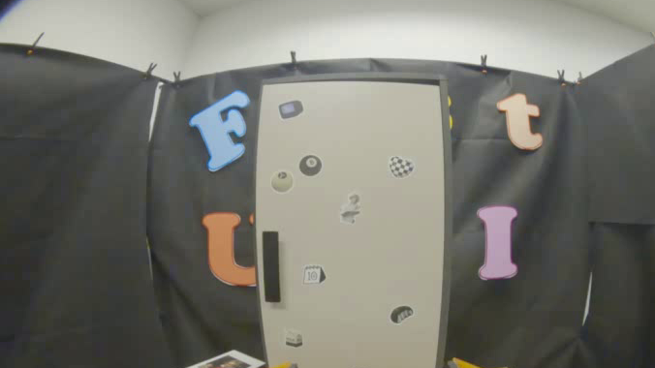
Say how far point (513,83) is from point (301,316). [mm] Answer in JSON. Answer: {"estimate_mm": 1306}
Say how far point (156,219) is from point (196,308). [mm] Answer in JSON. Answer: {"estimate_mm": 445}
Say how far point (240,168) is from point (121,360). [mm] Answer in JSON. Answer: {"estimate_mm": 1005}
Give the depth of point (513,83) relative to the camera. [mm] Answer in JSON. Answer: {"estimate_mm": 1149}
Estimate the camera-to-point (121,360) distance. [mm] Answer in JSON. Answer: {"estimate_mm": 869}
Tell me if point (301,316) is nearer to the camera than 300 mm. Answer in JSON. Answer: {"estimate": false}
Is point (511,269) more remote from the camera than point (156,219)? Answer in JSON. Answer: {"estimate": false}
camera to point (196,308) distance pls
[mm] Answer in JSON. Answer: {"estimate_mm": 1081}
